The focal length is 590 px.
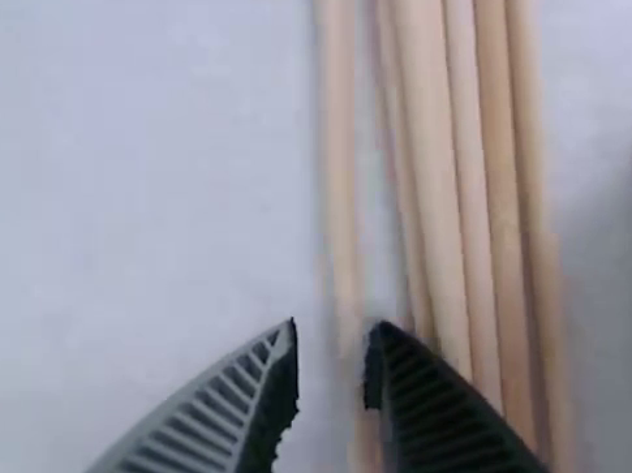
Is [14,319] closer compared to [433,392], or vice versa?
[433,392]

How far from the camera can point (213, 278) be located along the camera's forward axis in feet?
0.430

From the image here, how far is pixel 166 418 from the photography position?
9.8 cm

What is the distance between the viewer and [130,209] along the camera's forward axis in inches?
5.15

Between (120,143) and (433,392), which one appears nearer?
(433,392)

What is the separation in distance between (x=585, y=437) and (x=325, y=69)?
9.7 centimetres

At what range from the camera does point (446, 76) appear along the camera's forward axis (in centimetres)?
11.8

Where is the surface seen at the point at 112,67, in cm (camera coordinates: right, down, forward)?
(-4.3, -3.6, 12.7)

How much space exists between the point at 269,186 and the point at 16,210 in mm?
57

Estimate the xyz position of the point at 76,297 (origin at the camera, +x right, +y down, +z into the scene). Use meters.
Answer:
(-0.054, 0.014, 0.135)

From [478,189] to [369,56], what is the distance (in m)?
0.036

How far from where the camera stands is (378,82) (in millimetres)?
122

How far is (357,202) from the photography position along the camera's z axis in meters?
0.126

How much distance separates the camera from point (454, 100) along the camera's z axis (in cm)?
11.8

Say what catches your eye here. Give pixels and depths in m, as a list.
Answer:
- outermost chopstick (334,117): 0.123 m

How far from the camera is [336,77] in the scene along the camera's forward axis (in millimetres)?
122

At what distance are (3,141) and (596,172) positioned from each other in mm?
127
